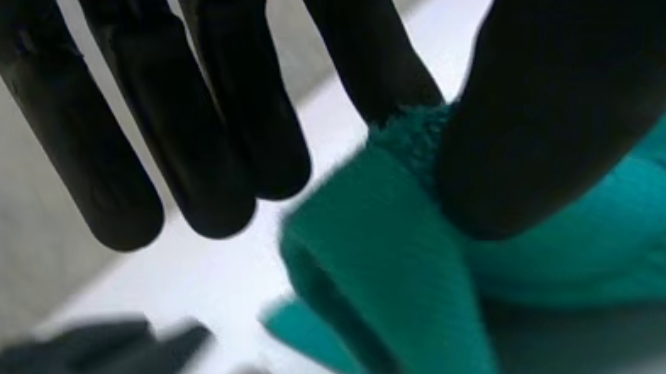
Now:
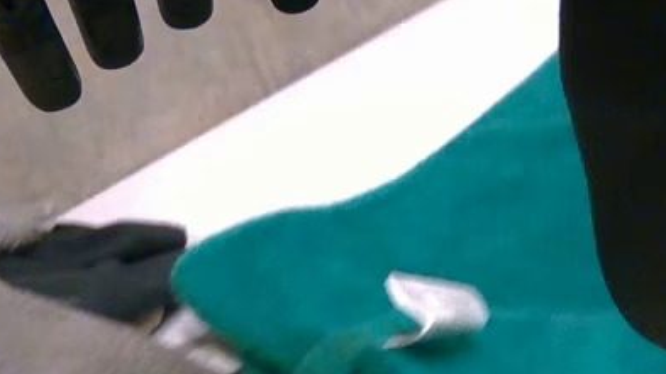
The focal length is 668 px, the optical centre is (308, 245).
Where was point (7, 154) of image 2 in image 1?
out of view
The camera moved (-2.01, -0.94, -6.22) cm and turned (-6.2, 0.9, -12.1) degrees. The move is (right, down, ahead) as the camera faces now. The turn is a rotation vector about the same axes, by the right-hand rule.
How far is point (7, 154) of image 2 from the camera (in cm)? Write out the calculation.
Match in image 1: out of view, so can't triangulate
Depth ~ 66.1 cm
